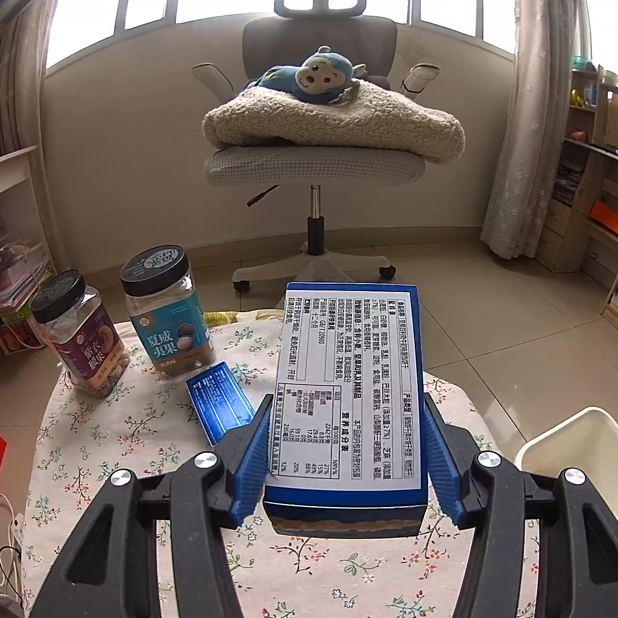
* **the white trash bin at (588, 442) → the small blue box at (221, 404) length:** 20.9 inches
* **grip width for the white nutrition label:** 2.0 inches
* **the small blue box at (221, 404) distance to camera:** 11.4 inches
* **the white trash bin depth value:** 13.7 inches
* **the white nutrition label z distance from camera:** 3.9 inches
